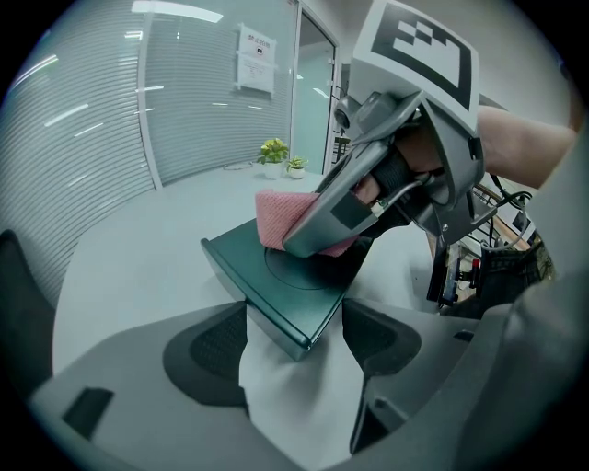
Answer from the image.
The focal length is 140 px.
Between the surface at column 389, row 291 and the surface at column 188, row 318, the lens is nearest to the surface at column 188, row 318.
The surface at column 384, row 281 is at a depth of 18 cm.
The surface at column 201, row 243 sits 12 cm from the camera.
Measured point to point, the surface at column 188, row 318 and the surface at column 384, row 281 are 23 cm apart.
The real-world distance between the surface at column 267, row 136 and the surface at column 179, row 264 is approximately 106 cm.
